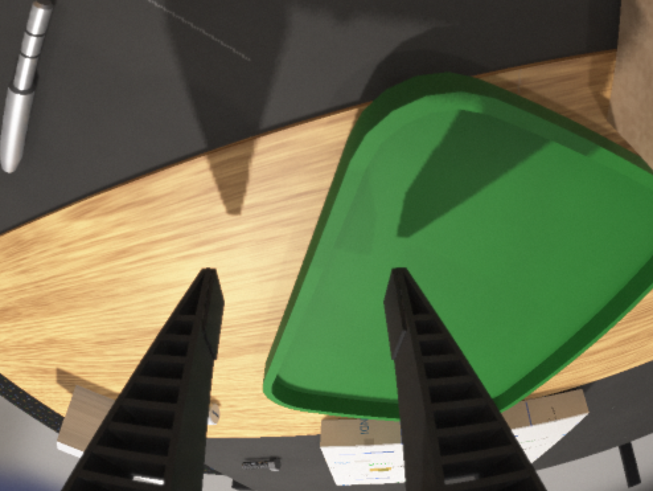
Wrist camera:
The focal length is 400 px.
How much is the distance from the box at (382, 450) to the plug at (23, 88)?
1. 27 inches 2. 11 inches 3. 17 inches
2
Can you tell how far the bolt at (263, 463) is from the camera?
1. 27 inches 2. 14 inches
2
Given 9 inches, is the tray at (473, 245) nearer the camera than that?
1. Yes 2. No
1
Which object has the greater depth, the plug at (23, 88) or the box at (382, 450)?
1. the plug 2. the box
2
What depth does the camera see the spot at pixel (542, 315) at?
1. 7 inches 2. 4 inches
1
Is it the case that the spot at pixel (497, 179) lies farther from the camera than the spot at pixel (502, 107)?
1. No 2. Yes
2
